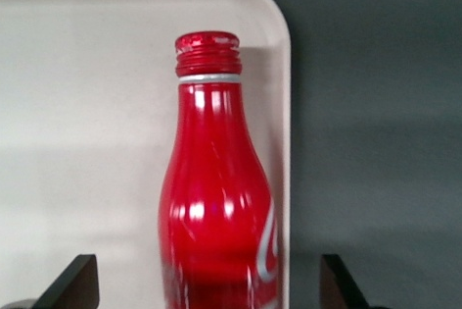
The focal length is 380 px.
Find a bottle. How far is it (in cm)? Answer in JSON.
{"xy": [219, 210], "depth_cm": 14.6}
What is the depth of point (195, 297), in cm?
15.0
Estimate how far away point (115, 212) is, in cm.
19.7
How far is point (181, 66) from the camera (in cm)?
15.6
